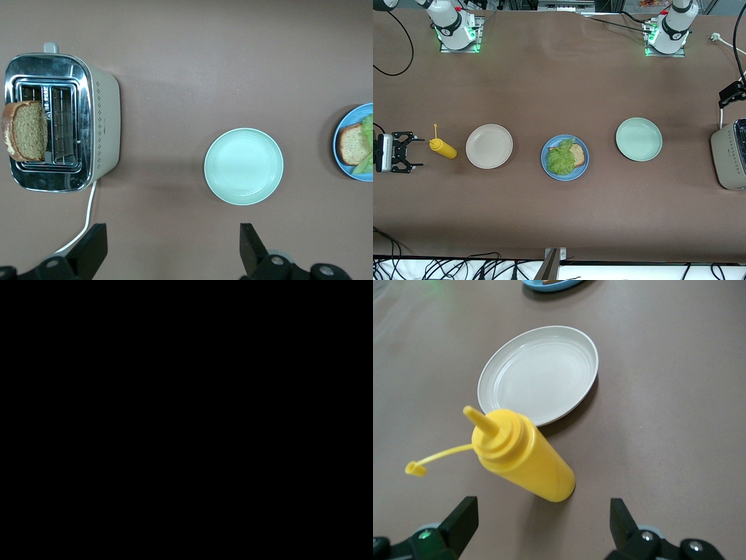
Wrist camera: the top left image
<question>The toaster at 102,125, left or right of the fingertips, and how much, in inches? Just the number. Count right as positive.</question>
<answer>-6.3</answer>
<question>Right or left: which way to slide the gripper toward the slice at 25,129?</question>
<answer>left</answer>
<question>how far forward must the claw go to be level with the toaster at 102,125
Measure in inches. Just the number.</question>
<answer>11.4</answer>
